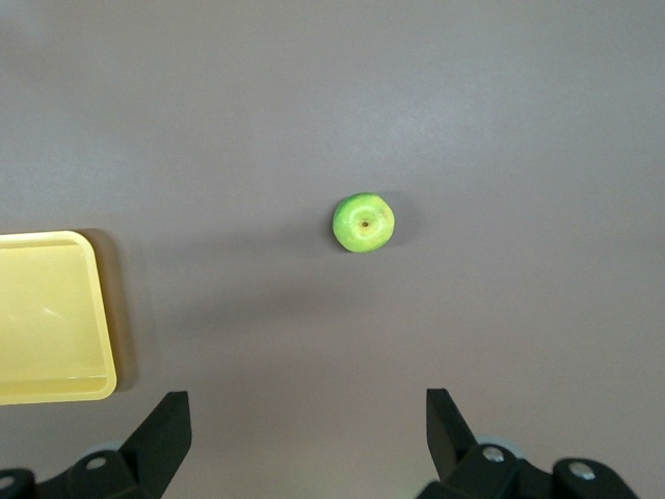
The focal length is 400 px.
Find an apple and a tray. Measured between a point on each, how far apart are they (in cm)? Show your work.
Apple: pixel (364, 224), depth ≈ 52.0 cm
Tray: pixel (52, 317), depth ≈ 61.6 cm
Gap in the image plane ≈ 49.4 cm
Depth gap = 61.6 − 52.0 = 9.6 cm
Straight-line distance = √(gap in the image plane² + depth gap²) = √(49.4² + 9.6²) = 50.3 cm
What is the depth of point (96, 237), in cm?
59.7
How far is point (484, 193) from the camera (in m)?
0.56
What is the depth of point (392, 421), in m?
0.64
